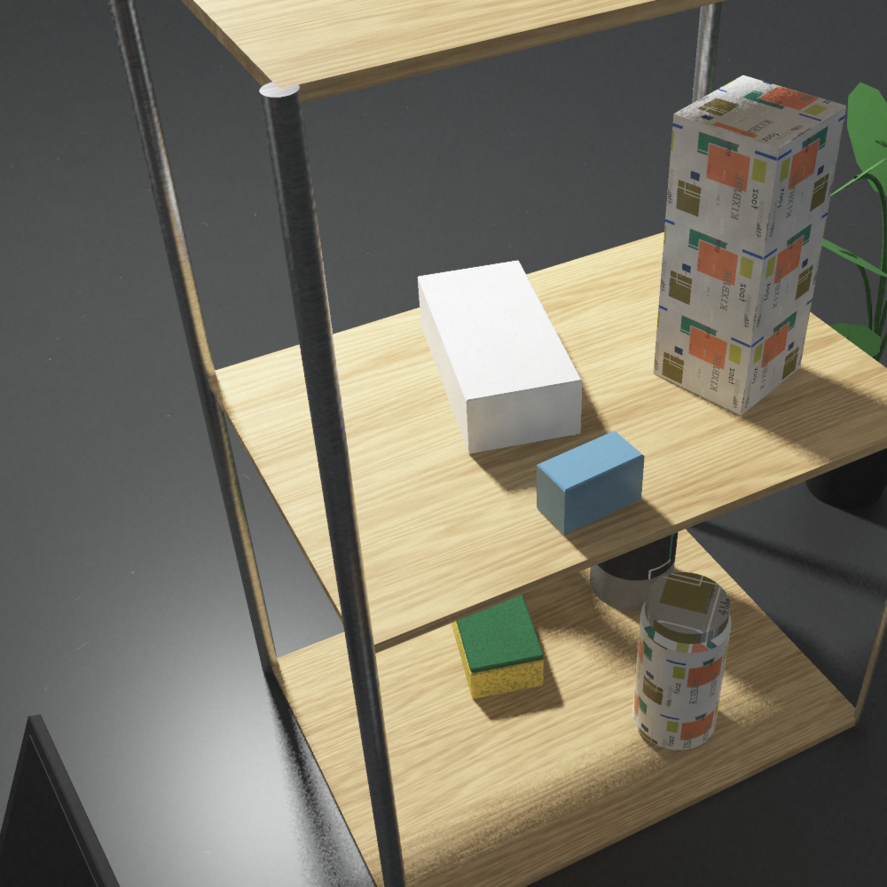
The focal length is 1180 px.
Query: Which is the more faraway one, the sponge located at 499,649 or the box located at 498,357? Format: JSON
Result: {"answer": "sponge"}
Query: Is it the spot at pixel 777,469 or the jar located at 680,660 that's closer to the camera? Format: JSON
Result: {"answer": "spot at pixel 777,469"}
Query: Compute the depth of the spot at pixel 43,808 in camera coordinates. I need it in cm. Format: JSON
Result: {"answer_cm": 74.5}
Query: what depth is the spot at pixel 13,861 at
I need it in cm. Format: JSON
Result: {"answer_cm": 78.8}
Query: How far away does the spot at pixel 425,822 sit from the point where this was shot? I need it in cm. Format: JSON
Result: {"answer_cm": 91.3}
